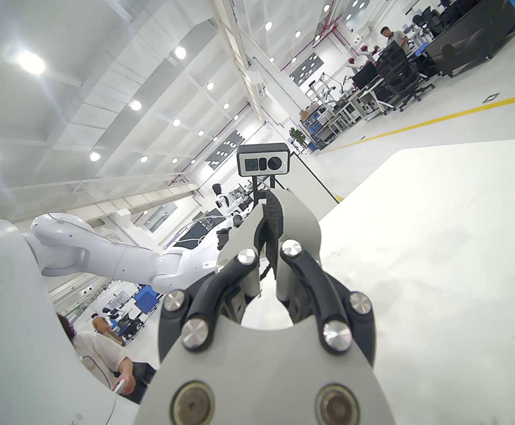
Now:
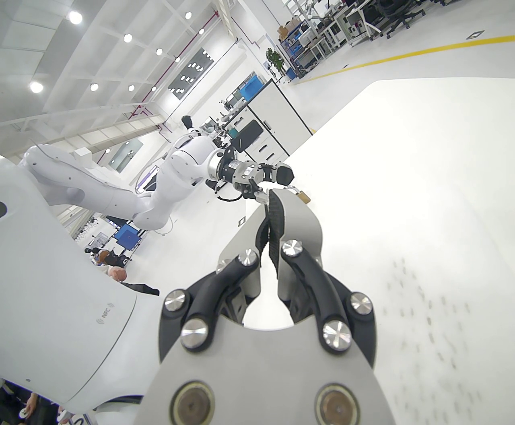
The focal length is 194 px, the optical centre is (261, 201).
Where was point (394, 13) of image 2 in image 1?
[404, 90]
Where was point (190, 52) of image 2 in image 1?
[226, 133]
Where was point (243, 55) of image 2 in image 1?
[269, 134]
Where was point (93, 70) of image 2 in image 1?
[145, 146]
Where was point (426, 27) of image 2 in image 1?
[441, 98]
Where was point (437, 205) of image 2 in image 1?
out of view
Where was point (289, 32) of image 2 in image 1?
[309, 114]
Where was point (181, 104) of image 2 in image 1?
[215, 173]
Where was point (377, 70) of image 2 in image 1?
[397, 139]
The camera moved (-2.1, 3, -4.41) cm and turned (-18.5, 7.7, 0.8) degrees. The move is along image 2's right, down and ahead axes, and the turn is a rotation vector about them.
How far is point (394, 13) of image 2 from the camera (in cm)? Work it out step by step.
Same point in image 1: (404, 90)
Lens distortion: too large to triangulate
Depth by eye ≈ 289.5 cm
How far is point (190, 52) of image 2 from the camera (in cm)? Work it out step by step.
Same point in image 1: (226, 133)
Lens distortion: too large to triangulate
Depth by eye ≈ 524.5 cm
